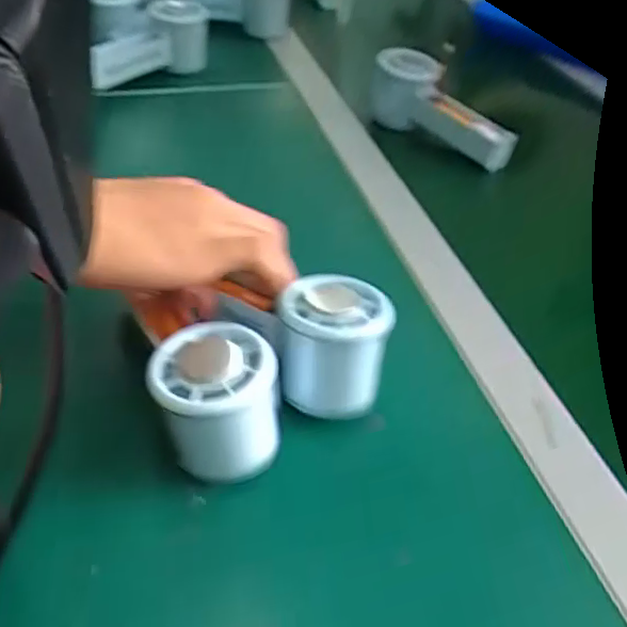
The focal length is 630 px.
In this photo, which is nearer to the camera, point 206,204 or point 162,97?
point 206,204

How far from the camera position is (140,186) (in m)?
0.318

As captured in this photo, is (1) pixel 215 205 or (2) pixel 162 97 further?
(2) pixel 162 97

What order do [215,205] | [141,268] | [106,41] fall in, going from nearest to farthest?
[141,268] → [215,205] → [106,41]

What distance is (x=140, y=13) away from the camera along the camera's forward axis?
2.091 feet

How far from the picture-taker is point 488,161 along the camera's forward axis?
1.866ft

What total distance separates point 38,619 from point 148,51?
1.743 ft

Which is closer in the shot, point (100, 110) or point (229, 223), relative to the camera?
point (229, 223)

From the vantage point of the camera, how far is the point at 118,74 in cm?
61.1

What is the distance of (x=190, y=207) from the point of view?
0.315 metres

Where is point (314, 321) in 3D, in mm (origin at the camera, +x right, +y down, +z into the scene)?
(0, 4, 309)

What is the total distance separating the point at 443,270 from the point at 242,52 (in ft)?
1.022

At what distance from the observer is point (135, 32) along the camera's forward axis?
0.611 meters

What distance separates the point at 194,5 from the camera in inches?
25.87

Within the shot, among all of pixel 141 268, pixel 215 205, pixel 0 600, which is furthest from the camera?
pixel 215 205

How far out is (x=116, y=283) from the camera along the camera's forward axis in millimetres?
301

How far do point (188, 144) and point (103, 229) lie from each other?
1.359ft

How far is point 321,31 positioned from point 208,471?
30.64 inches

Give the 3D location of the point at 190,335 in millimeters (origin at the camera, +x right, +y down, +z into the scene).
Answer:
(-60, 11, 306)

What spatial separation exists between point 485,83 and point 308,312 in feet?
2.579

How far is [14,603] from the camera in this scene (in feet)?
0.834

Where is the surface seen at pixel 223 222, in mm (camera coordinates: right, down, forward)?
(-46, -47, 323)

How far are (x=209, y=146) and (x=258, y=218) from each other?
0.338 metres
